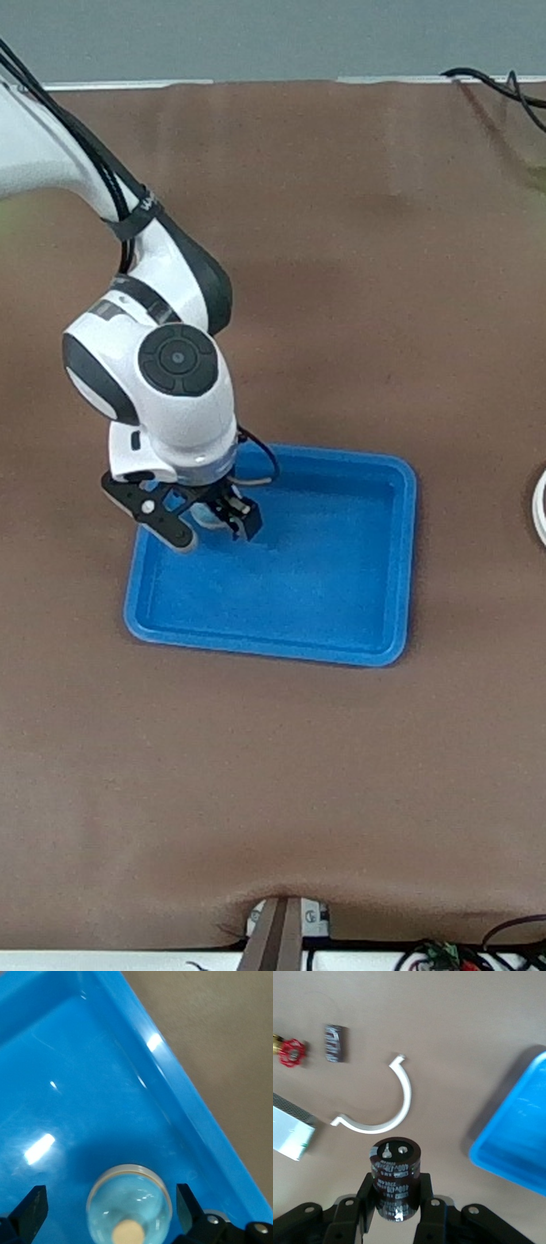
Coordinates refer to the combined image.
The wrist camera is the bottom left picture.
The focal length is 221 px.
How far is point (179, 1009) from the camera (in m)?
0.169
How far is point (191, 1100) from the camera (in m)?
0.140
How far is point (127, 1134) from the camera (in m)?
0.174
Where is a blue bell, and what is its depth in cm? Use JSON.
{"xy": [128, 1202], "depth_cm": 13.8}
